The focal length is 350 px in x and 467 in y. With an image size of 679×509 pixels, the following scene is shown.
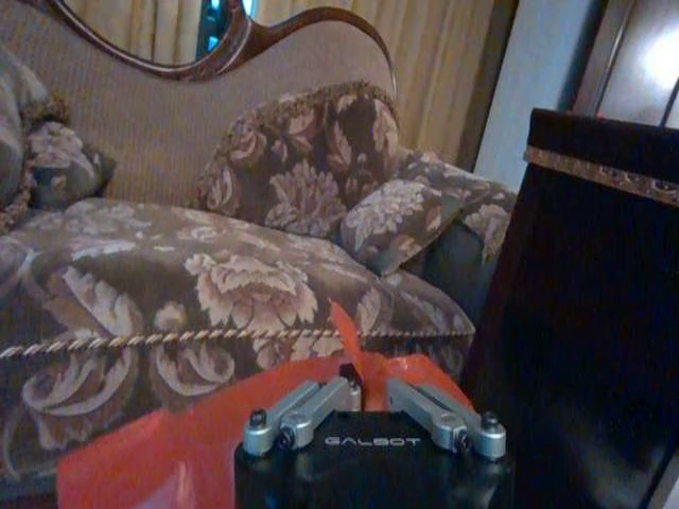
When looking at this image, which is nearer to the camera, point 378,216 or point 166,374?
point 166,374

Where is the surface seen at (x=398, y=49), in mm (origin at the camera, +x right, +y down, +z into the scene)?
(376, -1100, 2412)

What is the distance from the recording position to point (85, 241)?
66.1cm

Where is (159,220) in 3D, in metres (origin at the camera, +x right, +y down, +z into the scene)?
(-0.491, -0.076, 0.911)

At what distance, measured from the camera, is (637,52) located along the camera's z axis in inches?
73.05

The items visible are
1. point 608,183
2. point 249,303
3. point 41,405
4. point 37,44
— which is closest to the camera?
point 608,183

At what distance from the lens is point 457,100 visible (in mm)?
2847

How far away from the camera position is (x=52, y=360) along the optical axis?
48.6cm

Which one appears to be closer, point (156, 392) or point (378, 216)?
point (156, 392)

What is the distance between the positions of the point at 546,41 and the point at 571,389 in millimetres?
2233

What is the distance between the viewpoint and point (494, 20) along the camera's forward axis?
2.684 metres

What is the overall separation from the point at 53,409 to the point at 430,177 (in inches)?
48.53

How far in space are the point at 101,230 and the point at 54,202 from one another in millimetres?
200

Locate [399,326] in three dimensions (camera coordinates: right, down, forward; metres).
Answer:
(0.131, 0.121, 0.828)

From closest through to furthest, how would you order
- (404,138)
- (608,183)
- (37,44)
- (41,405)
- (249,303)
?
(608,183) < (41,405) < (249,303) < (37,44) < (404,138)

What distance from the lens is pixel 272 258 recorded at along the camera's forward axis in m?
0.858

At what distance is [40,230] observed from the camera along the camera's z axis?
664 mm

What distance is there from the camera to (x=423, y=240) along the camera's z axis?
1.094 meters

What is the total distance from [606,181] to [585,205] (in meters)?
0.025

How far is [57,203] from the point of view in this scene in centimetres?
84.6

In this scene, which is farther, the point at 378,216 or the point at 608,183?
the point at 378,216

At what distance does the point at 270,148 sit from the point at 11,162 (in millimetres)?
693

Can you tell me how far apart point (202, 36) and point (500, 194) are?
5.313 feet
